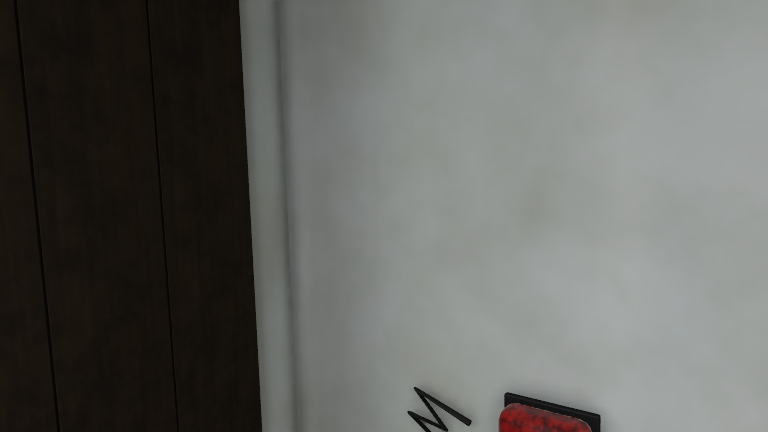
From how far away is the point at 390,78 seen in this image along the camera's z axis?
1.047 meters

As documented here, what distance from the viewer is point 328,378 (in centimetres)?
122.7

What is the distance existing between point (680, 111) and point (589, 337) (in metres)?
0.364

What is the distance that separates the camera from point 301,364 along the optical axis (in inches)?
50.03

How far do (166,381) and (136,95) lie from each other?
1.630ft

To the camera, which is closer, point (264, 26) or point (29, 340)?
point (29, 340)

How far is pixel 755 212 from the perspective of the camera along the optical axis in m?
0.744

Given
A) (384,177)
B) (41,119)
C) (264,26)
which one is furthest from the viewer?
(264,26)

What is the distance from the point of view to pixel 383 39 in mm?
1046

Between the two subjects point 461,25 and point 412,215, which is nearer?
point 461,25

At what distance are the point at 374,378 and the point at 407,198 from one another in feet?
1.257

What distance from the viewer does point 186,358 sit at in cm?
103.0

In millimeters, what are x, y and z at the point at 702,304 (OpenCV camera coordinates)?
(448, 124, 793)

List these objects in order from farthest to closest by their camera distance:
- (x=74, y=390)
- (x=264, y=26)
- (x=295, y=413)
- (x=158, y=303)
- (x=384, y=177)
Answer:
(x=295, y=413)
(x=264, y=26)
(x=384, y=177)
(x=158, y=303)
(x=74, y=390)

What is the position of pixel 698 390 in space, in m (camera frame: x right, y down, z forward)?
(0.451, 0.250, 0.808)

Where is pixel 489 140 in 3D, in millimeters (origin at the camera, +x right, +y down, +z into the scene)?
(177, -127, 948)

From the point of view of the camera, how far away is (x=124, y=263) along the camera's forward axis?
36.32 inches

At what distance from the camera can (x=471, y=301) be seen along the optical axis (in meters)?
1.003

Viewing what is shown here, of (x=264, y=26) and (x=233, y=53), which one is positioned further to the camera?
(x=264, y=26)

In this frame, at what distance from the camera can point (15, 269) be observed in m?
0.790

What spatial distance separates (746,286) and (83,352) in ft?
3.180

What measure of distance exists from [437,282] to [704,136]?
491 millimetres

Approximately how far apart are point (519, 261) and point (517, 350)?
0.509 feet
